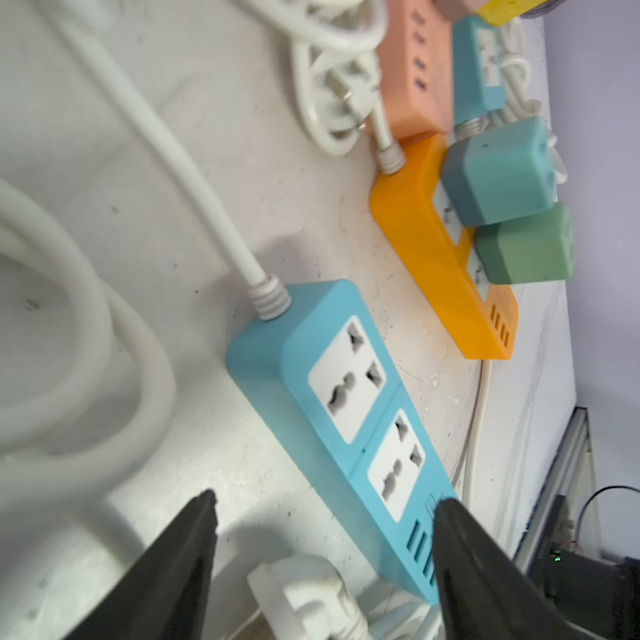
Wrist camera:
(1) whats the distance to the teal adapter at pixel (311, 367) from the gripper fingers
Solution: The gap is 0.046 m.
